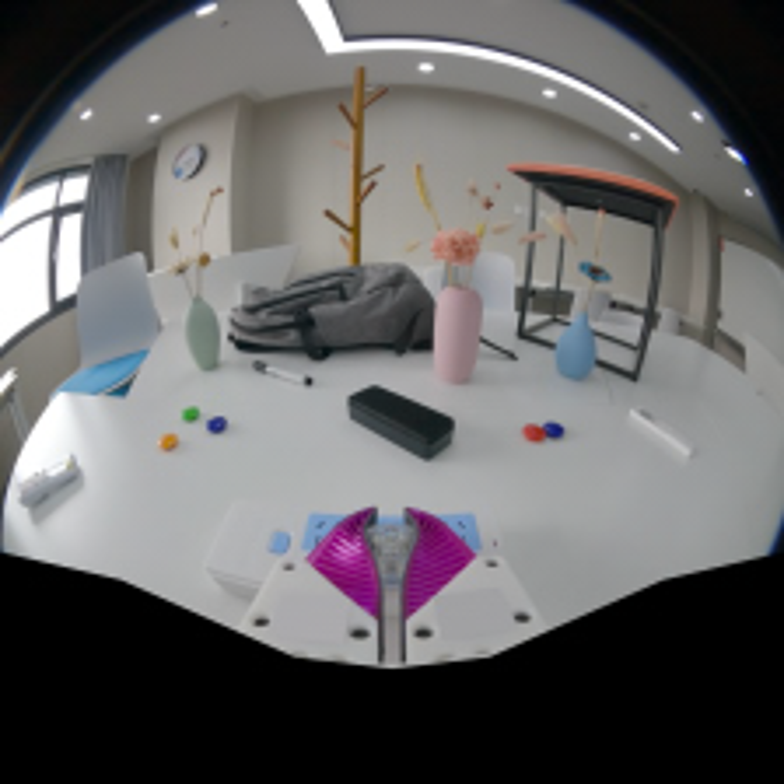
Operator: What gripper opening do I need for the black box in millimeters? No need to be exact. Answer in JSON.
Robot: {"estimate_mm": 56}
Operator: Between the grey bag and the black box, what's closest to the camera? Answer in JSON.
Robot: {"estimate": "black box"}
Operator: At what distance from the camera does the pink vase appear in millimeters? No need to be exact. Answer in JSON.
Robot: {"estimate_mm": 451}
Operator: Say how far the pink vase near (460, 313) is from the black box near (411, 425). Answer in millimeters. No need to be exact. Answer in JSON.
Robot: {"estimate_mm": 211}
